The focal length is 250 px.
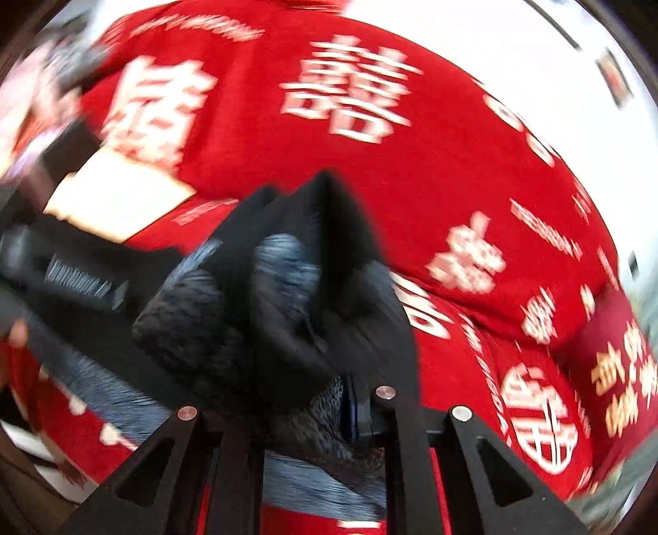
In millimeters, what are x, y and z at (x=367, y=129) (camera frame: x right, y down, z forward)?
(78, -282, 409)

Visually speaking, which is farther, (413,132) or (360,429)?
(413,132)

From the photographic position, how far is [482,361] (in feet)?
1.347

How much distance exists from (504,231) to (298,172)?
469 mm

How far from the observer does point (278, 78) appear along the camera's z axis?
383 millimetres

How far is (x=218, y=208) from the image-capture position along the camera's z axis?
459 mm

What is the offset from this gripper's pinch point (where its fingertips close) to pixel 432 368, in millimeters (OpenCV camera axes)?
(155, 93, 205)

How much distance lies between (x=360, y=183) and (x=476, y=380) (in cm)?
40.7

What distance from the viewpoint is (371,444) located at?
0.064 metres

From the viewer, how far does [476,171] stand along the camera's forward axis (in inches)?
16.74

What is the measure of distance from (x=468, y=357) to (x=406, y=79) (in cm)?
55.4

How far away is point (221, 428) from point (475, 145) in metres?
0.587

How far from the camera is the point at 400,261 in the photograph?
508 mm

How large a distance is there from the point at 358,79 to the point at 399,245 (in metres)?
0.353

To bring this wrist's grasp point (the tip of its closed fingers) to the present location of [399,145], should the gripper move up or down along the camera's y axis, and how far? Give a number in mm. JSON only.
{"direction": "up", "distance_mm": 291}

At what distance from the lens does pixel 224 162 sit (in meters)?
0.446

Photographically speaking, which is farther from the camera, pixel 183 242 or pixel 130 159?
pixel 130 159

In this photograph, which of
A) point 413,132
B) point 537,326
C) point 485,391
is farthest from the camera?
point 537,326

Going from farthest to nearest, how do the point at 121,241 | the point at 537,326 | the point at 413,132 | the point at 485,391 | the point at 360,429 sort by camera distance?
the point at 537,326 > the point at 413,132 > the point at 485,391 > the point at 121,241 > the point at 360,429

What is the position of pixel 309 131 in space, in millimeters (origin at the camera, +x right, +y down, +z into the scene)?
(-31, -276, 414)

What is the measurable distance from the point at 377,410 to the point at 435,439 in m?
0.022

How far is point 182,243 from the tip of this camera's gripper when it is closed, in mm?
310

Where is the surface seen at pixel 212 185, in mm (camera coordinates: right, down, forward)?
(-241, -200, 473)

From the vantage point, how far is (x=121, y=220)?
30.8cm

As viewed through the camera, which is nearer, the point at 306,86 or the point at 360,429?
the point at 360,429

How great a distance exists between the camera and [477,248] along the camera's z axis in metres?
0.476

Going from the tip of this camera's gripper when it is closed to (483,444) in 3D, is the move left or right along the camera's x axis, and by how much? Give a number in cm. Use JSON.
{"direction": "right", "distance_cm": 4.5}
